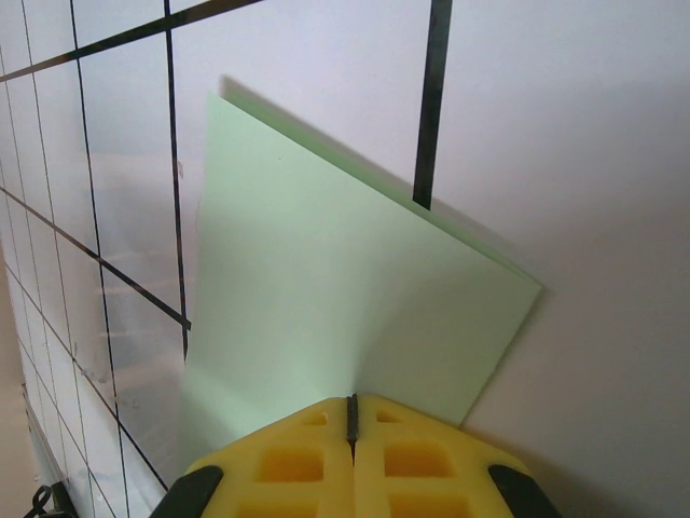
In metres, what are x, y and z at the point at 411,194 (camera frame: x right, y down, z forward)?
(0.012, -0.012, 0.077)

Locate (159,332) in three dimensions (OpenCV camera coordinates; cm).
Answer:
(-7.8, 2.9, 17.9)

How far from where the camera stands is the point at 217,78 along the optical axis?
115 millimetres

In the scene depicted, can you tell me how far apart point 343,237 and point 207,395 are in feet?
0.317

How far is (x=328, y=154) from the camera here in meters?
0.090

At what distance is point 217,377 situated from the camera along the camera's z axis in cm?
14.6

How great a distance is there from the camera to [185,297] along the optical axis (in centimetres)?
15.3

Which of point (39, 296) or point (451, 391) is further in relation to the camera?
point (39, 296)

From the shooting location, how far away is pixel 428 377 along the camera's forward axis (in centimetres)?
8.1

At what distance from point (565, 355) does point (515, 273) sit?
1.4 cm

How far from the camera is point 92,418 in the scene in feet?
1.003

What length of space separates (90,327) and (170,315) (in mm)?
136

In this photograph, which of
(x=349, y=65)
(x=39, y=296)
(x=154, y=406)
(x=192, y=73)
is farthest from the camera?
(x=39, y=296)

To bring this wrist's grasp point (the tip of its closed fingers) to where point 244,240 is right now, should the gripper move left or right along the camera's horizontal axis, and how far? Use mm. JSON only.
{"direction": "left", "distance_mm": 30}

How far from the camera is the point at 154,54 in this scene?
14.0cm

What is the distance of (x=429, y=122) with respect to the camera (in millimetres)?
71

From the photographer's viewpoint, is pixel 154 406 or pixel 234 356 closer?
pixel 234 356

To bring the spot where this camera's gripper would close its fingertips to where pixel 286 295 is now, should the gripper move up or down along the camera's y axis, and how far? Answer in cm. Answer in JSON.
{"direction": "up", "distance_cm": 2.6}

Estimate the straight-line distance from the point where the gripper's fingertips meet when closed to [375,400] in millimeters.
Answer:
11

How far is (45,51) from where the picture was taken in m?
0.234

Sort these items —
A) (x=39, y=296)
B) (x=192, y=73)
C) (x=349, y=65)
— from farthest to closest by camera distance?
(x=39, y=296), (x=192, y=73), (x=349, y=65)

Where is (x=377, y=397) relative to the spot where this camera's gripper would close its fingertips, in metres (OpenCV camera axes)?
(0.005, -0.007, -0.006)

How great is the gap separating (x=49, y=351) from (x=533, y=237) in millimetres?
459

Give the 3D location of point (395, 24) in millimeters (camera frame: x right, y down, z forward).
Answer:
(9, -41, 73)

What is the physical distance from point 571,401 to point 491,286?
2.0cm

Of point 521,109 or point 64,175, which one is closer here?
point 521,109
